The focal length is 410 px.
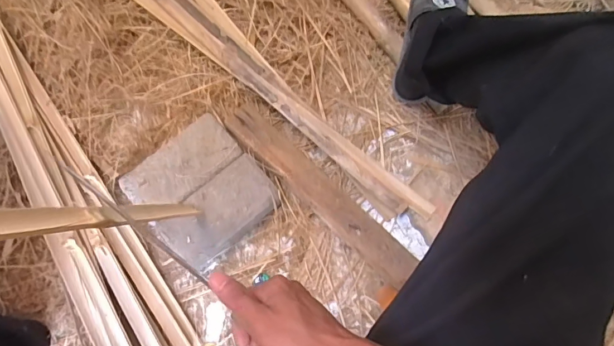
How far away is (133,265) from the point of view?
0.71 meters

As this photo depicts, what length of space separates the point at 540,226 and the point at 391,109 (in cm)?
50.3

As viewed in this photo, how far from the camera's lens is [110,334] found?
65.7 cm

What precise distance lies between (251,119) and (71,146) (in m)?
0.33

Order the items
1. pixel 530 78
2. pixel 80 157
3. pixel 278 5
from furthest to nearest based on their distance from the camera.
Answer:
pixel 278 5, pixel 80 157, pixel 530 78

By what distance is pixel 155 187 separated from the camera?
719 millimetres

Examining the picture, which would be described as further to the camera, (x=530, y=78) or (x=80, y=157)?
(x=80, y=157)

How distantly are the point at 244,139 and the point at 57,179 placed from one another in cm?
33.6

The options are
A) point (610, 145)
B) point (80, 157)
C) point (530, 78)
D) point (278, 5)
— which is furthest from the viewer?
point (278, 5)

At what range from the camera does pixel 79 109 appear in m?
0.75

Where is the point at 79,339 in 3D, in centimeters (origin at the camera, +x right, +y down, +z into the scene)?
(-39.2, 28.6, 68.4)

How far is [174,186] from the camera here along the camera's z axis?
0.72m

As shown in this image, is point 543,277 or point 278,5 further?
point 278,5

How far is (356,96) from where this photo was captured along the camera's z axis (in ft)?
2.69

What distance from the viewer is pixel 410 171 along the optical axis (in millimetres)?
797

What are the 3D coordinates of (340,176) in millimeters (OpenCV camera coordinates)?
(63, 6, 774)

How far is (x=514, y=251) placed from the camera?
0.35 m

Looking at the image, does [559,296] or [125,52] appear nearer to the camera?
[559,296]

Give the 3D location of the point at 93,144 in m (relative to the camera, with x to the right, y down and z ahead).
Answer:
(-0.399, -0.053, 0.748)

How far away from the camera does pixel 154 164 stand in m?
0.72

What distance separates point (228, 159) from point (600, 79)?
553mm

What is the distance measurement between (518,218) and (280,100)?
19.29 inches

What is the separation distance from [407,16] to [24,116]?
0.74 m
